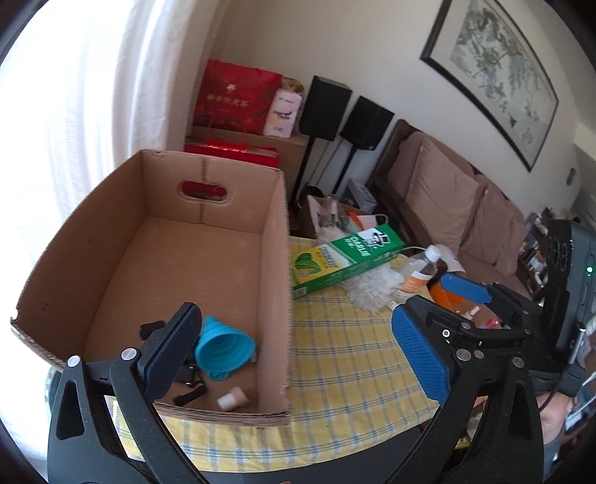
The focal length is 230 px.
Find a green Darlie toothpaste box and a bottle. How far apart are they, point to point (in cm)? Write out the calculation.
Green Darlie toothpaste box: at (332, 263), depth: about 35.6 cm
Bottle: at (419, 269), depth: about 37.4 cm
Offset in the image plane: about 16.9 cm
Depth offset = 37.4 - 35.6 = 1.8 cm
Total distance = sqrt(offset in the image plane^2 + depth offset^2) = sqrt(16.9^2 + 1.8^2) = 17.0 cm
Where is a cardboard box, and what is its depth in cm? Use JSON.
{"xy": [141, 247], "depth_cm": 32.8}
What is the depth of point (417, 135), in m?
0.964
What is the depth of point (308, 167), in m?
1.135
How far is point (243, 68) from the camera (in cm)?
50.7
